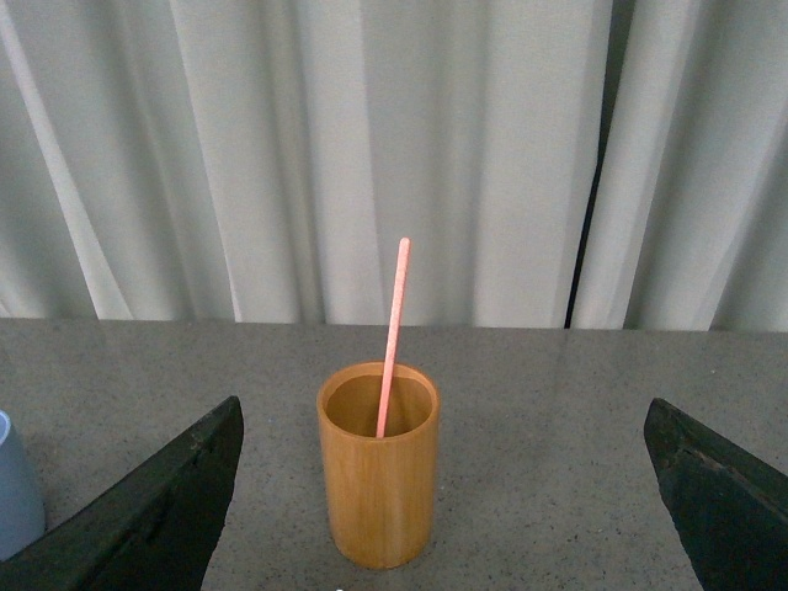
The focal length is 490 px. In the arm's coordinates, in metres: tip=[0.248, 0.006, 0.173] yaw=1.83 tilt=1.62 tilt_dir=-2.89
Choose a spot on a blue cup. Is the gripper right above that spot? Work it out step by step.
Blue cup: at (22, 523)
Spot straight below the gripper: below the picture
Gap right in the picture ≈ -0.297 m
Gap up in the picture ≈ 0.173 m
Picture right, in the arm's axes = (cos(yaw), sin(yaw)) = (cos(1.83), sin(1.83)) = (-0.256, 0.967)
Picture up, in the arm's axes = (-sin(yaw), cos(yaw)) = (-0.967, -0.256)
Move = gap right * picture right + gap up * picture up = -0.297 * (-0.256, 0.967) + 0.173 * (-0.967, -0.256) = (-0.091, -0.331) m
Target = tip + move = (0.248, 0.006) + (-0.091, -0.331) = (0.157, -0.325) m
Length of the move = sqrt((-0.091)^2 + (-0.331)^2) = 0.343 m
Lined up (within 0.02 m)? 0.343 >= 0.02, so no
